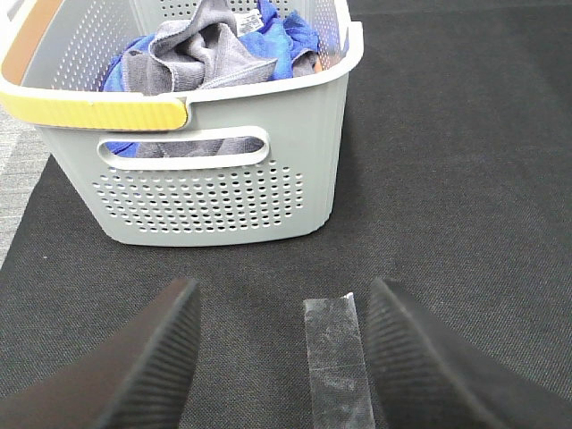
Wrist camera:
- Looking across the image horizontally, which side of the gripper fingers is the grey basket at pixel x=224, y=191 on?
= left
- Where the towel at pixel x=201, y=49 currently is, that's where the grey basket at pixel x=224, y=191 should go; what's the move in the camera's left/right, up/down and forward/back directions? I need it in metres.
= left: 0.027, up: 0.129, forward: 0.044
